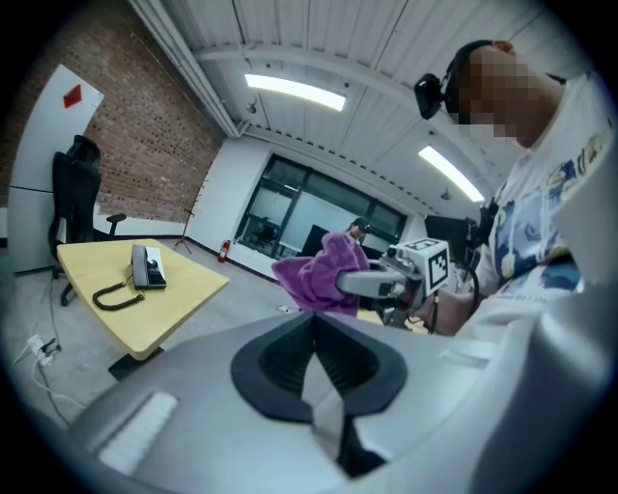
> Find the depth of the surface at (225, 311). Use feet.
approx. 4.5 ft
> Please tell me whether the cloth at pixel (324, 273) or the surface at (227, 257) is farther from the camera.
the surface at (227, 257)
> closest to cam between the surface at (348, 113) and the surface at (175, 240)?
the surface at (348, 113)
> For this image, determine the depth of the surface at (194, 230). Use feet.
approx. 8.4 ft
> Find the depth of the surface at (355, 209). Use feet.
approx. 10.1 ft
> What is the direct line distance between the surface at (194, 230) and the cloth at pixel (324, 273)? Use feet.
approx. 11.1 ft
> what depth is the surface at (405, 213) at
Use feet.
approx. 10.1 ft
